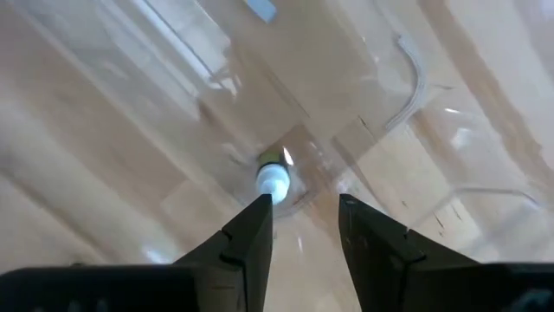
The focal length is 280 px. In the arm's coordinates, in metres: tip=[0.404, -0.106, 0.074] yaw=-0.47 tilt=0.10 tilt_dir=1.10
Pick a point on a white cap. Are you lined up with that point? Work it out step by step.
White cap: pixel (273, 178)
Where the gripper would land: (297, 155)
Gap right in the picture ≈ -0.013 m
Gap up in the picture ≈ -0.002 m
Picture right, in the arm's axes = (cos(yaw), sin(yaw)) = (cos(-0.47), sin(-0.47)) = (0.892, -0.453)
Picture up, in the arm's axes = (-sin(yaw), cos(yaw)) = (0.453, 0.892)
Move = gap right · picture right + gap up · picture up = -0.013 · (0.892, -0.453) + (-0.002) · (0.453, 0.892) = (-0.013, 0.004) m
Goal = tip + move = (0.404, -0.106) + (-0.013, 0.004) = (0.391, -0.102) m
Distance to move = √((-0.013)² + 0.004²) = 0.014 m
Lined up (within 0.02 m)? 0.014 < 0.02, so yes
